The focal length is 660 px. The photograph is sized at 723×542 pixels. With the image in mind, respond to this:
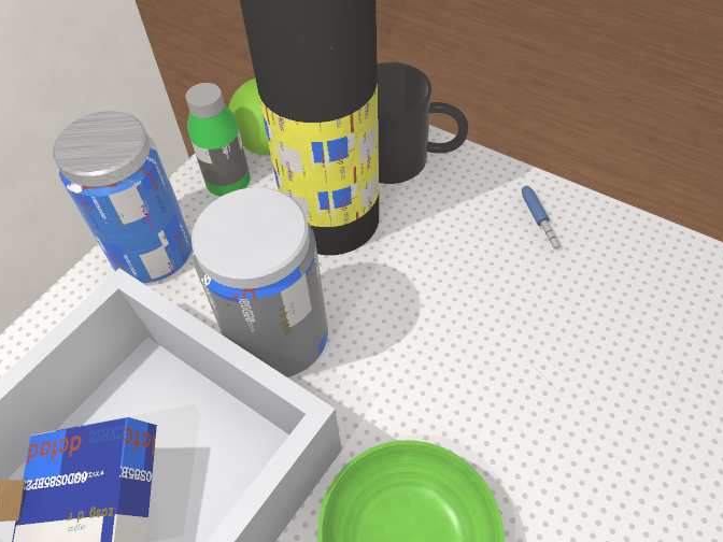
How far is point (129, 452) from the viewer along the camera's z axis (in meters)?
0.41

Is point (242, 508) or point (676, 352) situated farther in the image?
point (676, 352)

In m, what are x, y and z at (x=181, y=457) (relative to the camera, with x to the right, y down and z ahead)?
(-0.131, 0.136, 0.478)

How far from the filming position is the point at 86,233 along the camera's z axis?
93.1 centimetres

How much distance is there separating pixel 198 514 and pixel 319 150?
27.1cm

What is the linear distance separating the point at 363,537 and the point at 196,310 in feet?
0.76

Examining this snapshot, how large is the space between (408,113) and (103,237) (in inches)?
10.65

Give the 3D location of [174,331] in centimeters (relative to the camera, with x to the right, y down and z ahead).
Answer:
(-13.4, 4.4, 47.0)

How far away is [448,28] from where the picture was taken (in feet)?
6.66

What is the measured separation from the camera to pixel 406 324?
1.774ft

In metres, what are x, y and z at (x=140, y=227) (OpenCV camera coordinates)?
(-0.172, -0.034, 0.511)

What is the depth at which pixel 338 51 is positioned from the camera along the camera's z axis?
0.41 metres

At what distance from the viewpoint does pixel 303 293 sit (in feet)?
1.44

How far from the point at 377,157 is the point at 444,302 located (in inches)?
5.23

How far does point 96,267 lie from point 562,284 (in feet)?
1.34

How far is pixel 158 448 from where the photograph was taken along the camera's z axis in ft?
1.58

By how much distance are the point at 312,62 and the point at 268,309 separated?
160 mm

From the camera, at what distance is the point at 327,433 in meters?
0.43

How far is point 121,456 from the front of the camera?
0.40 metres
